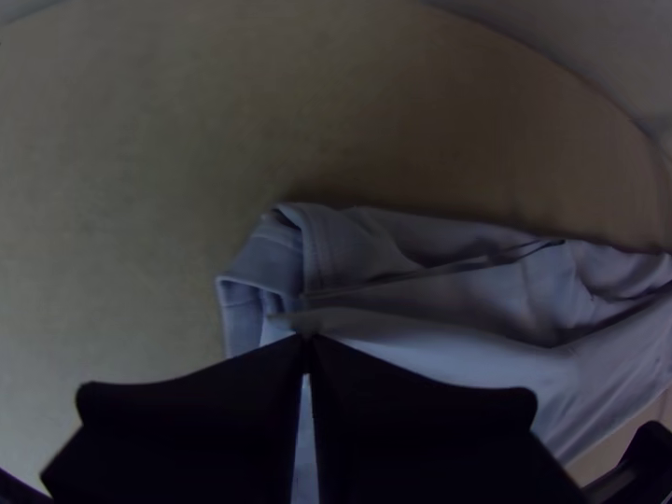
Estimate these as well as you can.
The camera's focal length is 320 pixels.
Looking at this photo, what's the depth of point (581, 259), in inches?
Answer:
7.4
Looking at this photo, what's the depth of point (211, 137), in inches?
Answer:
5.8
Looking at this photo, what's the depth of point (239, 59), in inches?
Answer:
6.1
